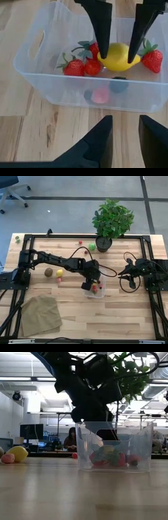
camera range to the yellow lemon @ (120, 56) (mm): 264
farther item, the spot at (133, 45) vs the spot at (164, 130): spot at (133, 45)
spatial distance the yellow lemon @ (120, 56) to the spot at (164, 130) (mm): 194
